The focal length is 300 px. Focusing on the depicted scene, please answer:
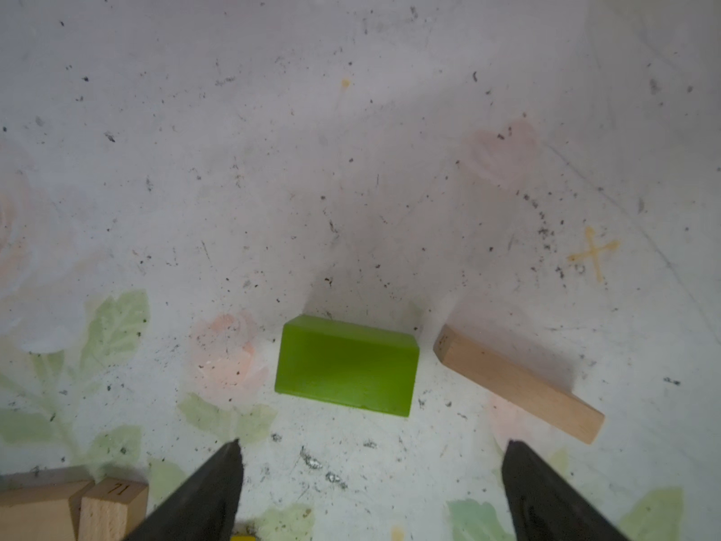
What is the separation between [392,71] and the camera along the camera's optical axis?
15.8 centimetres

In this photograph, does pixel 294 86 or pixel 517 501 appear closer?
pixel 517 501

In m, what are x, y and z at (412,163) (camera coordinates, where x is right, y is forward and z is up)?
(0.027, 0.157, 0.051)

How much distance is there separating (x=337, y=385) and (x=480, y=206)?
10.9 centimetres

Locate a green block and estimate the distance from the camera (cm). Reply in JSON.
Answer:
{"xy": [347, 365], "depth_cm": 13.2}

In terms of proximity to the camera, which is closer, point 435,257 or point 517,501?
point 517,501

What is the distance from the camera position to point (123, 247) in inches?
6.66

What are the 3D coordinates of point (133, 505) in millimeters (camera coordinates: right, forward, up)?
(-118, 159, -115)

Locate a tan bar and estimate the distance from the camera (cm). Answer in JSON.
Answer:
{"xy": [518, 383], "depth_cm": 13.0}

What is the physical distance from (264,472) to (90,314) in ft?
0.409

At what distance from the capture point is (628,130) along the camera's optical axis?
14.9cm

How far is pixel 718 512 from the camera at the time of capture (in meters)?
0.145

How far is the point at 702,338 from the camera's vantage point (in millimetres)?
146

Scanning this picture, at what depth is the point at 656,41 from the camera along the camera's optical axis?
5.80 inches

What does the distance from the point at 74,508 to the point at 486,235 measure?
0.826 ft

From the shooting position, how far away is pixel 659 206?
5.81 inches

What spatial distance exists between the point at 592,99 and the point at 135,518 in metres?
0.311

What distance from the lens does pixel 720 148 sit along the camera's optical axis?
0.476 ft
